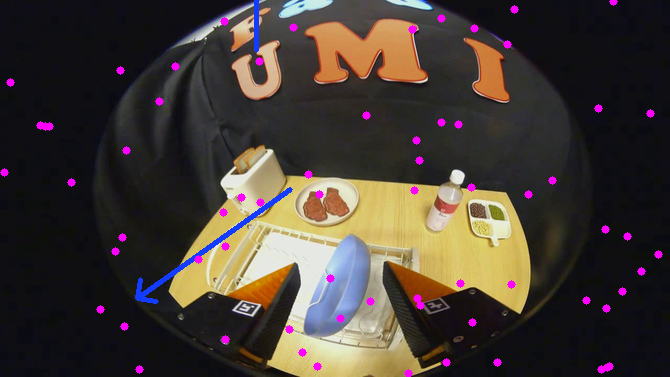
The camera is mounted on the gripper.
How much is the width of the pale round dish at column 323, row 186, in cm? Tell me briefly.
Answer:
About 19.4 cm across.
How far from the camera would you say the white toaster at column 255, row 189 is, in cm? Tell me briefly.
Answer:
Depth: 46.0 cm.
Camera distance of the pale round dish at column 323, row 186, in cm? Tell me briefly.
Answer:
Looks like 57.5 cm.
